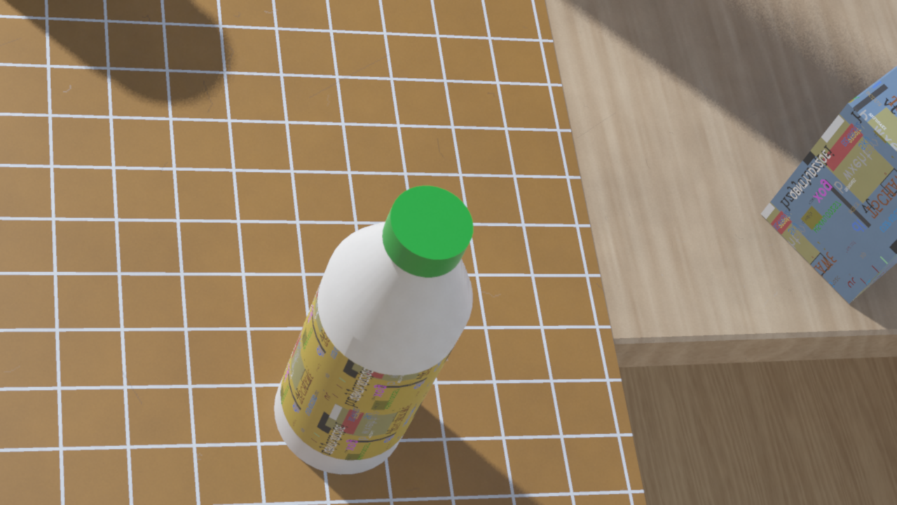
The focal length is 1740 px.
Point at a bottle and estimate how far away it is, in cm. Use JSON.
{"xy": [378, 334], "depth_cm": 63.0}
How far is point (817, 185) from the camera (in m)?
0.81
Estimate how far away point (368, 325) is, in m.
0.63
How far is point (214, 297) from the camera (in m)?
0.75
